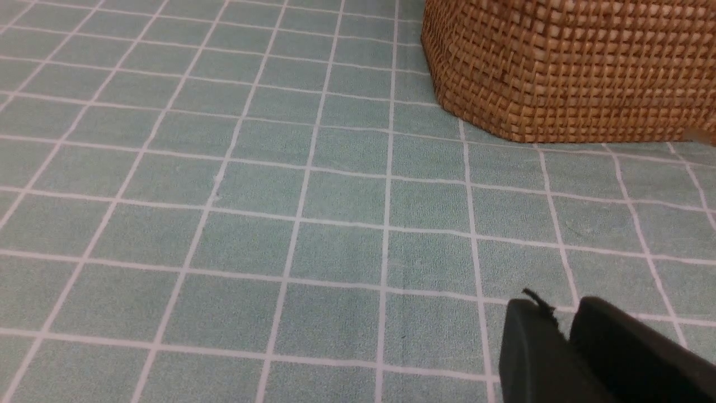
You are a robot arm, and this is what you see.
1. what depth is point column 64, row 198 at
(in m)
0.269 meters
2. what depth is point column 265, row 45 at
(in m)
0.398 meters
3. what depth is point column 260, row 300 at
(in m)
0.237 meters
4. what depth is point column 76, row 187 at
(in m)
0.276 meters
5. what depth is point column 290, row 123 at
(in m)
0.332 meters
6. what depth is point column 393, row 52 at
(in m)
0.409 meters
